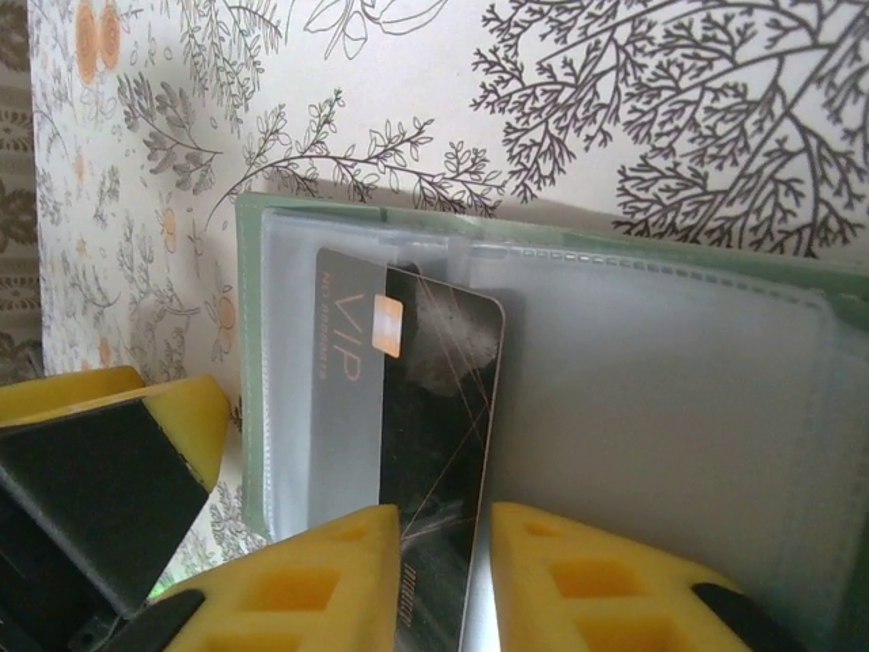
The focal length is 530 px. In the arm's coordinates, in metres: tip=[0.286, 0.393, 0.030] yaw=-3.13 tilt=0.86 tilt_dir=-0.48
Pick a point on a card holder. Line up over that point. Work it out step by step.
Card holder: at (652, 408)
Spot straight below the gripper: (467, 517)
Gap right in the picture ~ 0.033 m
Gap up in the picture ~ 0.025 m
Picture right, in the arm's axes = (cos(yaw), sin(yaw)) = (cos(-3.13), sin(-3.13)) = (-1.000, -0.012)
Picture up, in the arm's axes = (-sin(yaw), cos(yaw)) = (0.012, -1.000)
Move = gap right * picture right + gap up * picture up = 0.033 * (-1.000, -0.012) + 0.025 * (0.012, -1.000) = (-0.033, -0.025) m
Goal = tip + move = (0.286, 0.393) + (-0.033, -0.025) = (0.253, 0.368) m
Length of the move = sqrt((-0.033)**2 + (-0.025)**2) = 0.041 m
Lined up before moving (within 0.02 m)? 0.041 >= 0.02, so no
